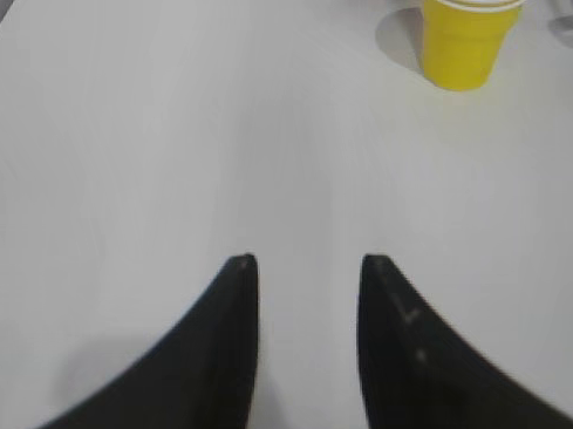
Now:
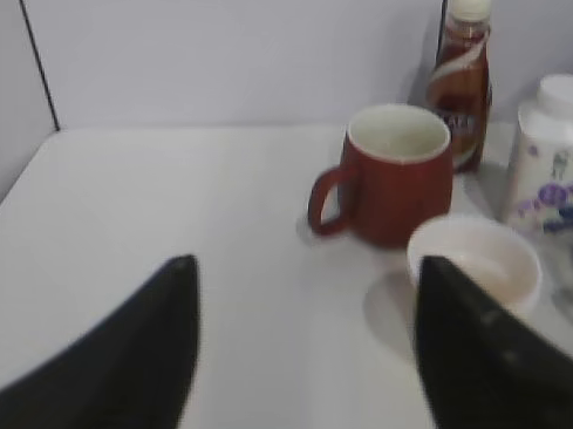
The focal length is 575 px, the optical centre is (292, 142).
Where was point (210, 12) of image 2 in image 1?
out of view
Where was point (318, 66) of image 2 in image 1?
out of view
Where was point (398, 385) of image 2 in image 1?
[404, 88]
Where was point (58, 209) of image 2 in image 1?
out of view
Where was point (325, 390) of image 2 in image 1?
[341, 93]
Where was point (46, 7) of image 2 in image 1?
out of view
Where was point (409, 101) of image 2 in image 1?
out of view
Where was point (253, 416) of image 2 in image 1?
[281, 110]
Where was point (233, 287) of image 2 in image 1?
[259, 24]
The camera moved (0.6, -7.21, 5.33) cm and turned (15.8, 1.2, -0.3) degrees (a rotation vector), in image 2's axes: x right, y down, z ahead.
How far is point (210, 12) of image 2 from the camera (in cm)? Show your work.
Match in image 1: out of view, so can't triangulate
Estimated depth ≈ 55.8 cm
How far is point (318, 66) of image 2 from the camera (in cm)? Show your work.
Match in image 1: out of view, so can't triangulate
Estimated depth ≈ 59.0 cm
